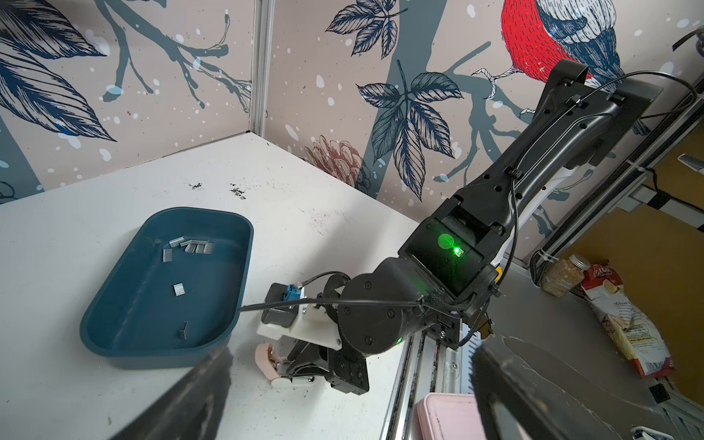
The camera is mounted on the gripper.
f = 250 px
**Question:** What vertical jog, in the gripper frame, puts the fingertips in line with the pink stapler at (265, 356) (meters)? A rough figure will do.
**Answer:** 0.19 m down.

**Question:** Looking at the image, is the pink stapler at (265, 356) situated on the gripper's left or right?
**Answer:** Left!

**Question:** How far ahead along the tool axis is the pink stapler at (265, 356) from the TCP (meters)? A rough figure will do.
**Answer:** 0.14 m.

